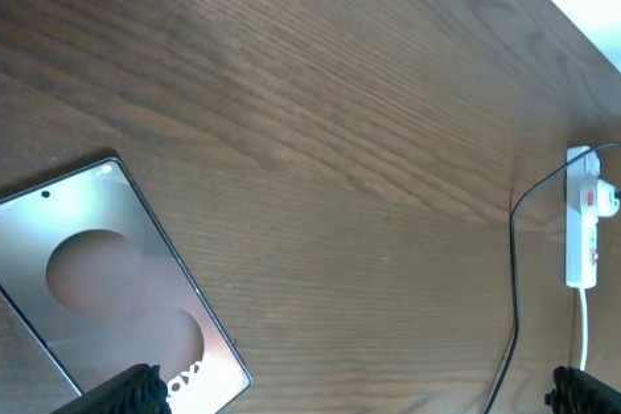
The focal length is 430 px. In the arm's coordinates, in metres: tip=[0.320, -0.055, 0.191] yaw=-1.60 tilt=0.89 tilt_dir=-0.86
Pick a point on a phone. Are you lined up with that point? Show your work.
Phone: pixel (68, 244)
Spot straight below the gripper: (131, 321)
Error right in the picture ≈ -0.032 m
Error up in the picture ≈ 0.040 m
Picture right, in the arm's axes = (cos(yaw), sin(yaw)) = (cos(-1.60), sin(-1.60)) = (-0.029, -1.000)
Picture up, in the arm's axes = (-sin(yaw), cos(yaw)) = (1.000, -0.029)
Move = error right × picture right + error up × picture up = -0.032 × (-0.029, -1.000) + 0.040 × (1.000, -0.029) = (0.041, 0.031) m
Goal = tip + move = (0.320, -0.055) + (0.041, 0.031) = (0.361, -0.024) m
Distance to move = √(0.041² + 0.031²) = 0.051 m
Lined up (within 0.02 m)? 0.051 ≥ 0.02, so no
